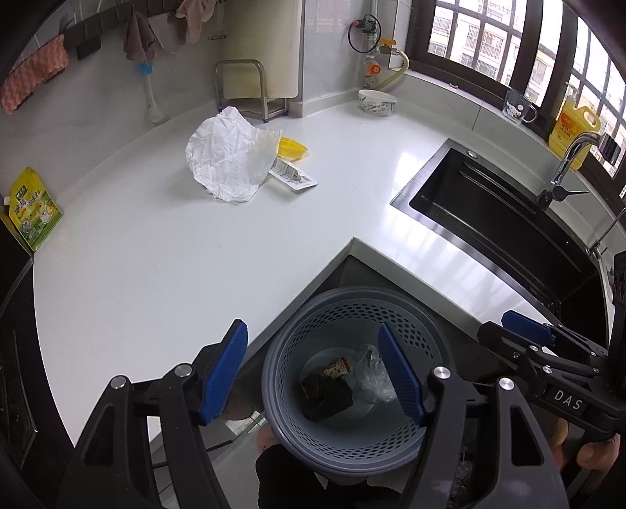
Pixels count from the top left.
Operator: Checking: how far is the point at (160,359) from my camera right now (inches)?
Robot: Roughly 7.9 in.
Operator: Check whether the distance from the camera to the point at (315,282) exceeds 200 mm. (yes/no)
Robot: yes
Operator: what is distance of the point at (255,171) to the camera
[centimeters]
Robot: Somewhere near 35.7 cm.
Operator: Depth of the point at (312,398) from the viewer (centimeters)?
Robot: It's roughly 42.7 cm from the lens.
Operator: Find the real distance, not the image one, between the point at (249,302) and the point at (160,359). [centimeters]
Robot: Best guess: 12.1 cm.
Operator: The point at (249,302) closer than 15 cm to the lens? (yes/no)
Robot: no
